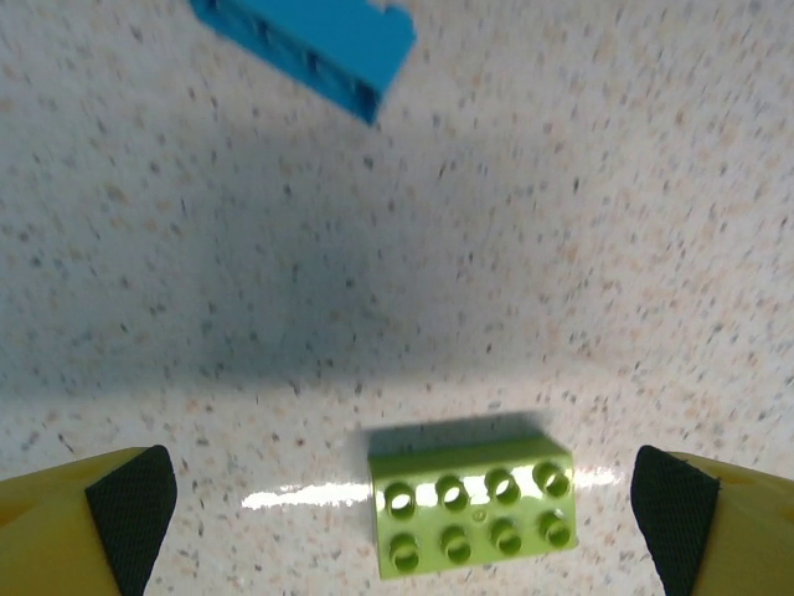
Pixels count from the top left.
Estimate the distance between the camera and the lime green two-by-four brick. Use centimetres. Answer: 14.7cm.
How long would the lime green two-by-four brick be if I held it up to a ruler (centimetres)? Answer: 6.2cm.
